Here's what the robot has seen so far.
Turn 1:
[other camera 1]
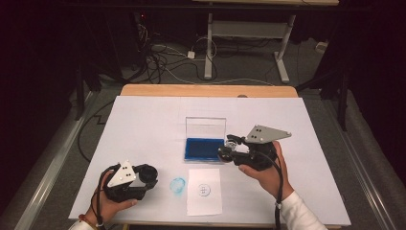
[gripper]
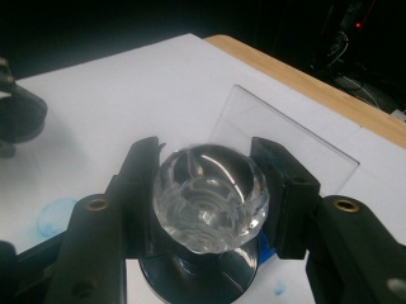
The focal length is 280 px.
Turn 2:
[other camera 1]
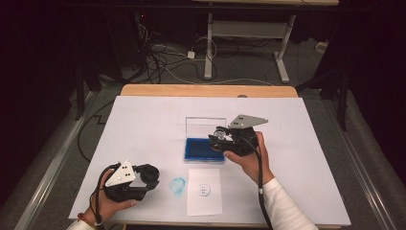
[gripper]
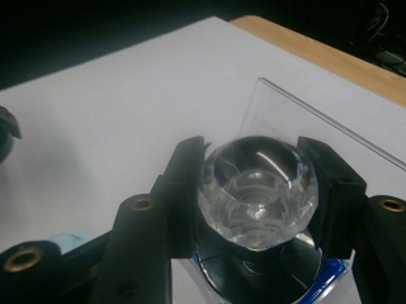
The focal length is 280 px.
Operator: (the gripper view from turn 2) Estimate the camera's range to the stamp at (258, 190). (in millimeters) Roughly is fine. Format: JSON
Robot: {"estimate_mm": 81}
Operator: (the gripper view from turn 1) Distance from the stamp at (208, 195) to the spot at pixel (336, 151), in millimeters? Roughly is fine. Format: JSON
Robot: {"estimate_mm": 181}
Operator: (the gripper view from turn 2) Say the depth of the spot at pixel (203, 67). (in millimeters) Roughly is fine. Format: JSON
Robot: {"estimate_mm": 416}
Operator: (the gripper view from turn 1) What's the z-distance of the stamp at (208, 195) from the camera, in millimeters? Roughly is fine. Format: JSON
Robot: {"estimate_mm": 84}
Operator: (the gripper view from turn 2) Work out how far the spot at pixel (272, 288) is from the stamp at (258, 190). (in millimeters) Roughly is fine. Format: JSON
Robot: {"estimate_mm": 32}
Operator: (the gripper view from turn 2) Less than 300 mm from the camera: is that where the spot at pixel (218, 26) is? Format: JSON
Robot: {"estimate": false}
